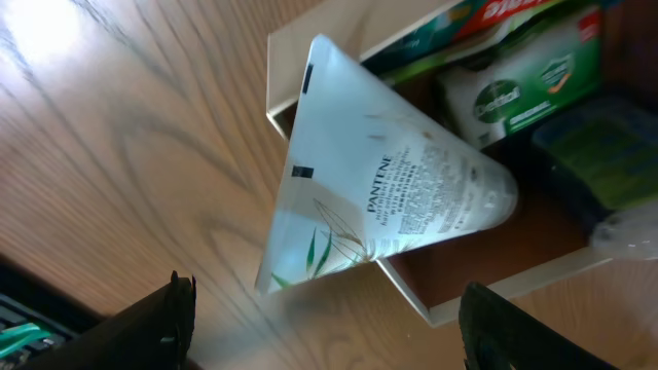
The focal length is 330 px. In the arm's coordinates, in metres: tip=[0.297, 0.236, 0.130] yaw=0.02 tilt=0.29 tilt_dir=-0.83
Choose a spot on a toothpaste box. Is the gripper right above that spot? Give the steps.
Toothpaste box: pixel (451, 25)
Spot straight below the gripper: (315, 260)
Gap right in the picture ≈ 0.091 m
Gap up in the picture ≈ 0.046 m
Picture right, in the arm's axes = (cos(yaw), sin(yaw)) = (cos(0.02), sin(0.02)) = (1.000, 0.020)
Picture up, in the arm's axes = (-sin(yaw), cos(yaw)) = (-0.020, 1.000)
Move = gap right × picture right + gap up × picture up = 0.091 × (1.000, 0.020) + 0.046 × (-0.020, 1.000) = (0.090, 0.048) m
New position = tip + move = (0.297, 0.236) + (0.090, 0.048) = (0.387, 0.284) m
Length of the move = √(0.090² + 0.048²) = 0.102 m
Lined up (within 0.02 m)? 0.102 ≥ 0.02, so no
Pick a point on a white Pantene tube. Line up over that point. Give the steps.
White Pantene tube: pixel (380, 195)
Spot straight below the gripper: (315, 260)
Gap right in the picture ≈ 0.026 m
Gap up in the picture ≈ 0.010 m
Picture right, in the arm's axes = (cos(yaw), sin(yaw)) = (cos(0.02), sin(0.02)) = (1.000, 0.020)
Picture up, in the arm's axes = (-sin(yaw), cos(yaw)) = (-0.020, 1.000)
Move = gap right × picture right + gap up × picture up = 0.026 × (1.000, 0.020) + 0.010 × (-0.020, 1.000) = (0.026, 0.011) m
New position = tip + move = (0.297, 0.236) + (0.026, 0.011) = (0.323, 0.247) m
Length of the move = √(0.026² + 0.011²) = 0.028 m
Already lined up (within 0.02 m)? 0.028 ≥ 0.02, so no
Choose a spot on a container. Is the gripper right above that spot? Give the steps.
Container: pixel (515, 288)
Spot straight below the gripper: (315, 260)
Gap right in the picture ≈ 0.134 m
Gap up in the picture ≈ -0.097 m
Picture right, in the arm's axes = (cos(yaw), sin(yaw)) = (cos(0.02), sin(0.02)) = (1.000, 0.020)
Picture up, in the arm's axes = (-sin(yaw), cos(yaw)) = (-0.020, 1.000)
Move = gap right × picture right + gap up × picture up = 0.134 × (1.000, 0.020) + (-0.097) × (-0.020, 1.000) = (0.136, -0.094) m
New position = tip + move = (0.297, 0.236) + (0.136, -0.094) = (0.433, 0.142) m
Length of the move = √(0.136² + (-0.094)²) = 0.165 m
Lined up (within 0.02 m)? 0.165 ≥ 0.02, so no
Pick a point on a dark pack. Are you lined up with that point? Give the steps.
Dark pack: pixel (602, 154)
Spot straight below the gripper: (315, 260)
Gap right in the picture ≈ 0.176 m
Gap up in the picture ≈ -0.016 m (measured in the arm's xy plane; from this camera angle, the point appears above the landing spot)
Picture right, in the arm's axes = (cos(yaw), sin(yaw)) = (cos(0.02), sin(0.02)) = (1.000, 0.020)
Picture up, in the arm's axes = (-sin(yaw), cos(yaw)) = (-0.020, 1.000)
Move = gap right × picture right + gap up × picture up = 0.176 × (1.000, 0.020) + (-0.016) × (-0.020, 1.000) = (0.176, -0.012) m
New position = tip + move = (0.297, 0.236) + (0.176, -0.012) = (0.473, 0.224) m
Length of the move = √(0.176² + (-0.012)²) = 0.176 m
Lined up (within 0.02 m)? 0.176 ≥ 0.02, so no
